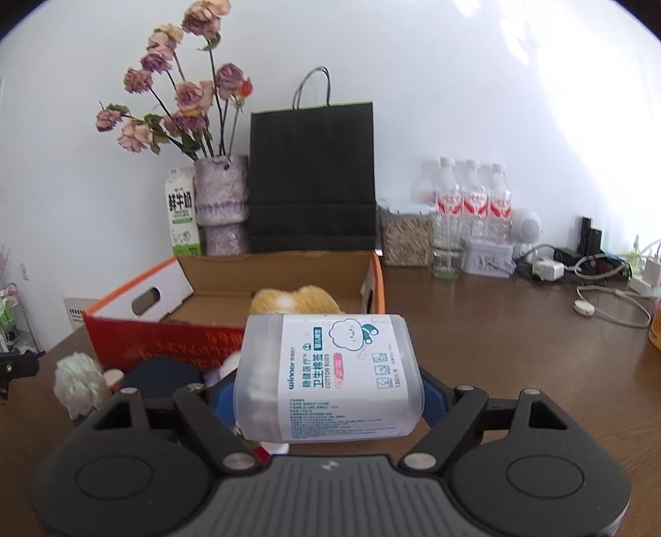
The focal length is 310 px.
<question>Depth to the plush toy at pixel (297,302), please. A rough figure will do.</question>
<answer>32 cm</answer>
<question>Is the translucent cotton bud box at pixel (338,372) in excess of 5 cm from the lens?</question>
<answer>yes</answer>
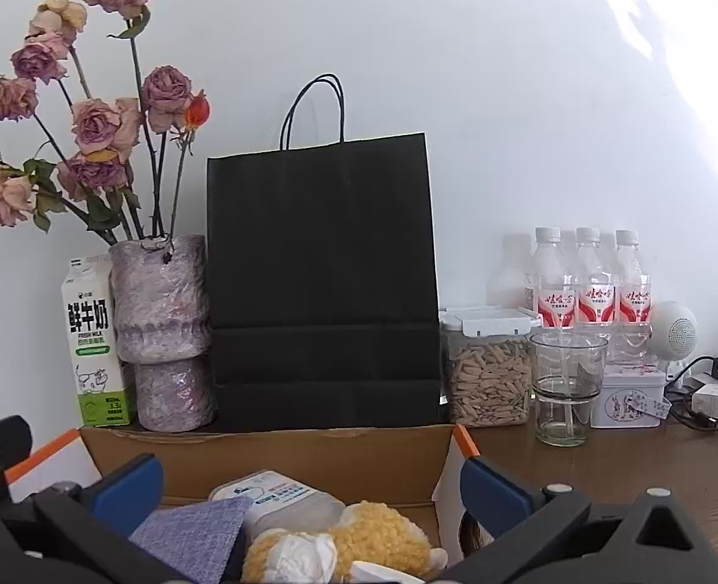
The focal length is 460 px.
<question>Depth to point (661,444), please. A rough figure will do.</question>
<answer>40 cm</answer>
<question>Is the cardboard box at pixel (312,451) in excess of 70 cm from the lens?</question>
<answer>no</answer>
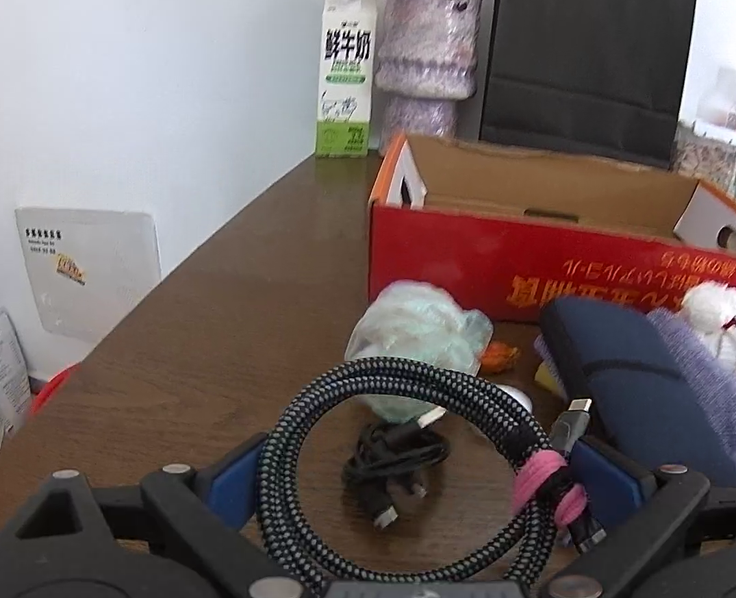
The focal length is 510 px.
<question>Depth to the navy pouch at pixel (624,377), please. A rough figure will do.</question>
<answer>21 cm</answer>
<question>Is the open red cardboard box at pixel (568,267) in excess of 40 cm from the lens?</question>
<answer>no</answer>
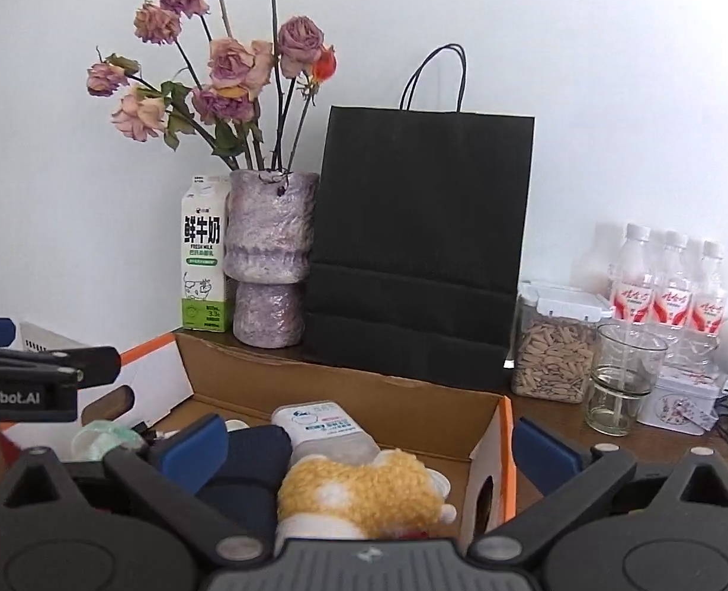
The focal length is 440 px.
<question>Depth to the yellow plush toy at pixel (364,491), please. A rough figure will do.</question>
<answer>24 cm</answer>
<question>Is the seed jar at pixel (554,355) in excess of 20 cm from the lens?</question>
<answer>yes</answer>
